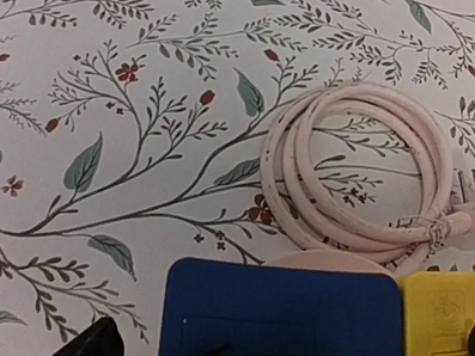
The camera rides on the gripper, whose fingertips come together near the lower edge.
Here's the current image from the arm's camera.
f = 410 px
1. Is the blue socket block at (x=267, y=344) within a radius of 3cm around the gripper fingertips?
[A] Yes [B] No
A
